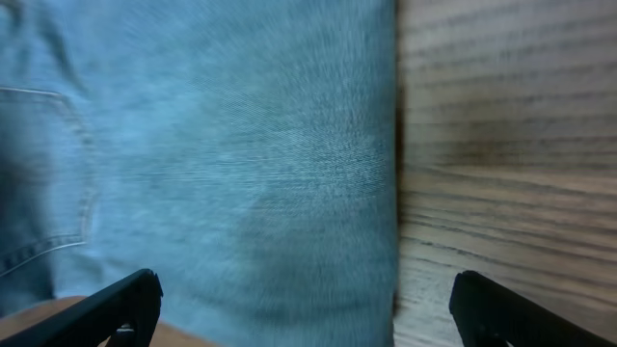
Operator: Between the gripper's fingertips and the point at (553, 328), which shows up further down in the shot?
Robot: the point at (553, 328)
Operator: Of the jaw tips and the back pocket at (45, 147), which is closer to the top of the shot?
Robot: the back pocket at (45, 147)
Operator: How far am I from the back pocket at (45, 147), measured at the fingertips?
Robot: 0.274 metres
